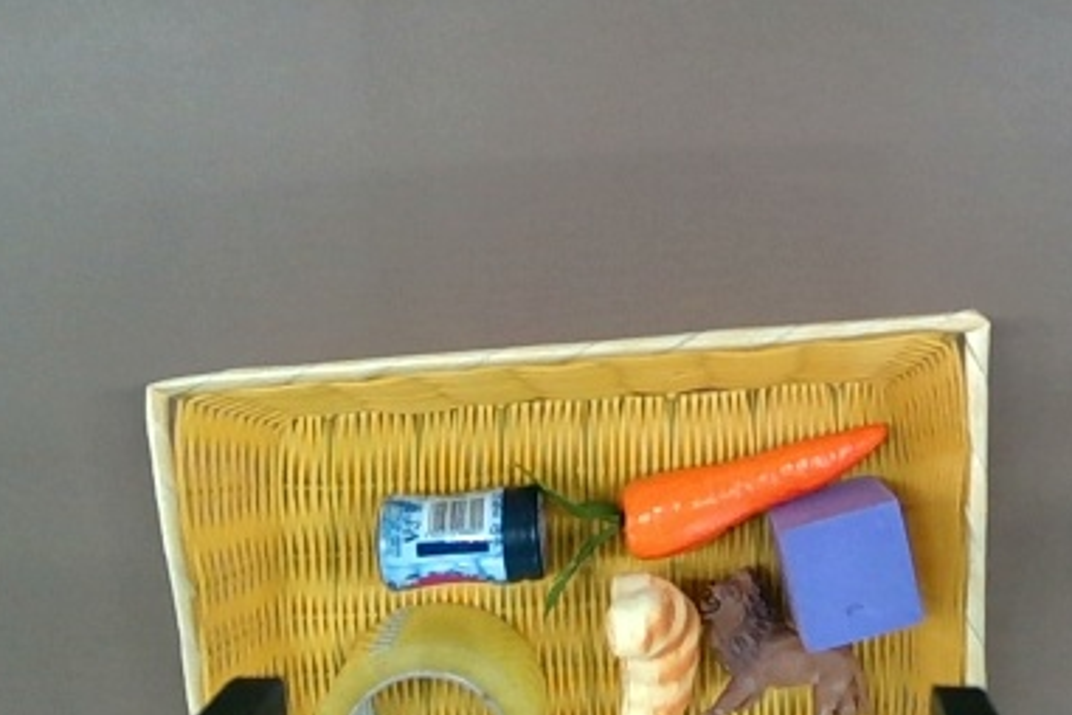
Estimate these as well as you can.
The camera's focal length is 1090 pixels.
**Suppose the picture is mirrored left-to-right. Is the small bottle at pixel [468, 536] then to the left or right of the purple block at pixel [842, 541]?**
right

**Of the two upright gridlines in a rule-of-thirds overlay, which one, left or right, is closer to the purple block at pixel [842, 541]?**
right

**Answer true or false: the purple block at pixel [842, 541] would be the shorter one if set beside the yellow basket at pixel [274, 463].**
true

